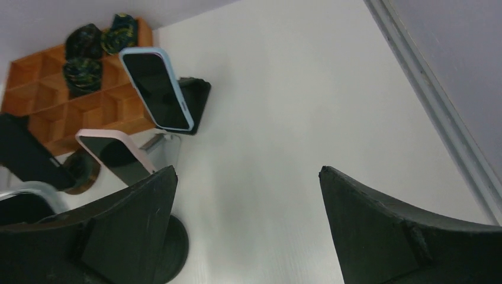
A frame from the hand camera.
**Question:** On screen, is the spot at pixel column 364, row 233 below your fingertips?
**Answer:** yes

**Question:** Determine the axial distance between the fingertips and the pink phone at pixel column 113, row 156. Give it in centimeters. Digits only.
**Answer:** 13.2

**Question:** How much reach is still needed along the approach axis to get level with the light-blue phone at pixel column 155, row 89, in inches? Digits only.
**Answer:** 9.3

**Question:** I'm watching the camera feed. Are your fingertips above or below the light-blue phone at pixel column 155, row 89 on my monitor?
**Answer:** below

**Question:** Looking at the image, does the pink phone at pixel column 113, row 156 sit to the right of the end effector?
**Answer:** no

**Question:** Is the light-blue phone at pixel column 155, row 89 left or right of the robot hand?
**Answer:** left

